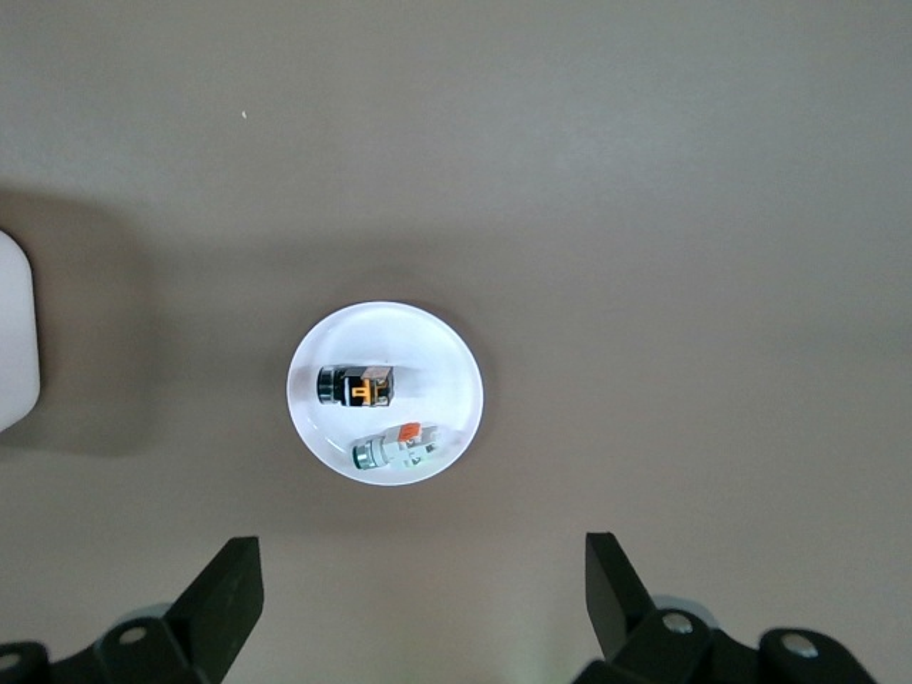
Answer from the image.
**Question:** how far forward must the claw go to be level with the plate at column 438, row 391
(1) 36.6 centimeters
(2) 25.2 centimeters
**Answer:** (1) 36.6 centimeters

